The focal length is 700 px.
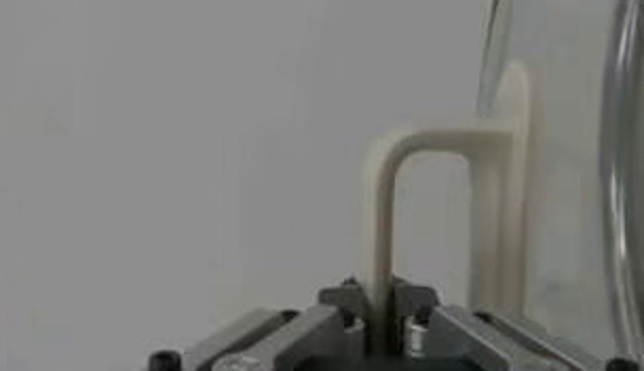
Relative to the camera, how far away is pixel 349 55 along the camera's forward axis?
511 millimetres

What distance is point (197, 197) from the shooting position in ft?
1.71

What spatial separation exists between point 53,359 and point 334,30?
12.56 inches

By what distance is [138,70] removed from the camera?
1.672 feet

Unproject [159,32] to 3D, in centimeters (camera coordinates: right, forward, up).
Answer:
(-11.9, 50.6, 11.3)

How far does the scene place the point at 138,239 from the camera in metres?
0.52

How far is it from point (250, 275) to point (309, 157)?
9.8 cm

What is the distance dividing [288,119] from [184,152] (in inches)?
3.17

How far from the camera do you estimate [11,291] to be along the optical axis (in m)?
0.52

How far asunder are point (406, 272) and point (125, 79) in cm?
25.1

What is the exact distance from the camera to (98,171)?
0.52 metres

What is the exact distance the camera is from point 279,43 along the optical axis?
511mm

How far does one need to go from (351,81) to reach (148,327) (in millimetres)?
236

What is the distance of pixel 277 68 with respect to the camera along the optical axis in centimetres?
51.3

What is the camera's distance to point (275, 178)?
0.52 m

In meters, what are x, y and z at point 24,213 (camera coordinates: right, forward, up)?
(-0.217, 0.518, -0.020)

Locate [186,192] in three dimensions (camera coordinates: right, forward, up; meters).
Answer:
(-0.100, 0.522, -0.004)

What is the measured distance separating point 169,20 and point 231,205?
0.472 ft
